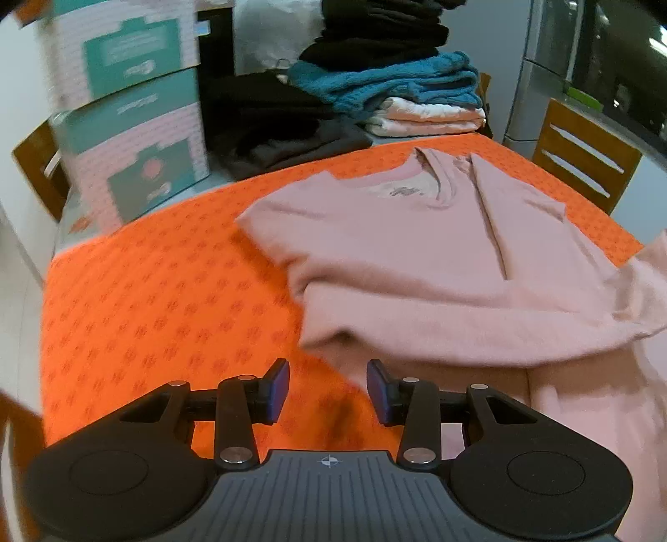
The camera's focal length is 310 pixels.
The actual distance between point (205, 166) and point (239, 271) is close to 0.20 meters.
In this image, the depth of point (239, 271) is roughly 0.25 meters.
In this photo, of point (282, 465) and point (278, 103), the more distant one is point (278, 103).
